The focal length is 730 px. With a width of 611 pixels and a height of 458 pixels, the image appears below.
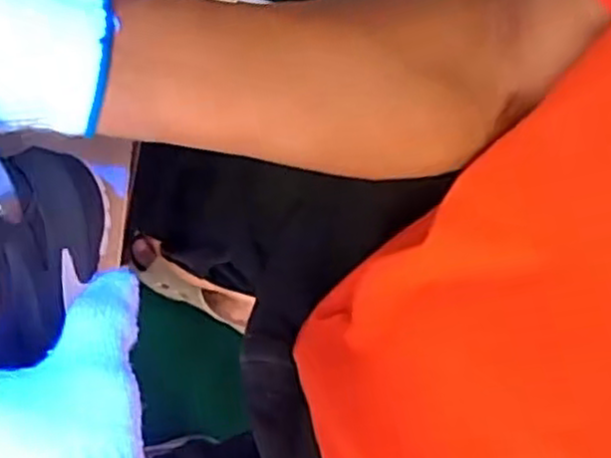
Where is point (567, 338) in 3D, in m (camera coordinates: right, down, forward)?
(0.100, 0.042, 0.317)

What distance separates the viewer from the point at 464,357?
0.377 meters

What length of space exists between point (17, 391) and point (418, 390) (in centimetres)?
22.2

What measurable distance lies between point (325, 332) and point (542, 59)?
22.8cm

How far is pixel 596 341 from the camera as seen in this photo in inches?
11.86

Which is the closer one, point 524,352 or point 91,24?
point 91,24

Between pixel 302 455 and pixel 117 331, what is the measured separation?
26.2 cm

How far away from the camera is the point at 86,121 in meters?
0.321

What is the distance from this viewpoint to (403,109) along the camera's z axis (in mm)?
367

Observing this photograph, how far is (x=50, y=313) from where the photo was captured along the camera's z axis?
1.011 ft

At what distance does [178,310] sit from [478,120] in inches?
31.75

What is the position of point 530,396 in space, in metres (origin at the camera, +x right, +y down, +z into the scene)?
(0.090, 0.069, 0.334)

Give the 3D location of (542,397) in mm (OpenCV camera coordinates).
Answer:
(93, 68, 327)

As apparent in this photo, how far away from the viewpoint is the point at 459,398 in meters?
0.377

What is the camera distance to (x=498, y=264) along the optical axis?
0.359 meters

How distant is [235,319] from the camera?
1.040 metres

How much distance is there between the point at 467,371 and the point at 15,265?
8.58 inches

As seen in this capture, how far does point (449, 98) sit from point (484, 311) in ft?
0.338

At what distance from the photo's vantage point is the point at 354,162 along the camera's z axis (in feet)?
1.265
